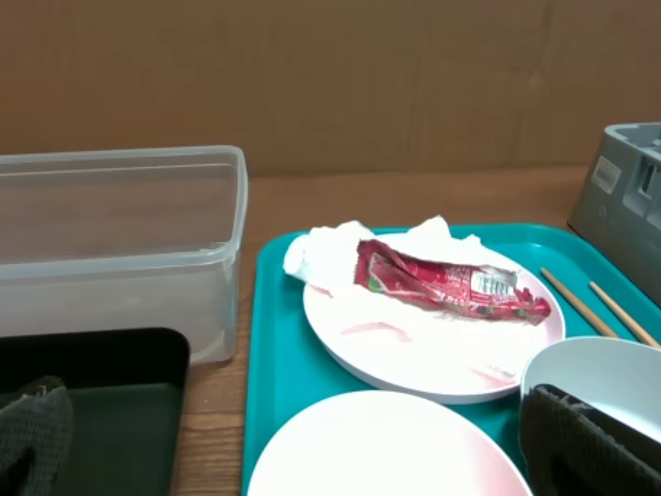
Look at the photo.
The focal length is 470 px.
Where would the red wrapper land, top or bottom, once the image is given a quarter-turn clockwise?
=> bottom
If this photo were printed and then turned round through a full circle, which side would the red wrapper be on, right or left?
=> right
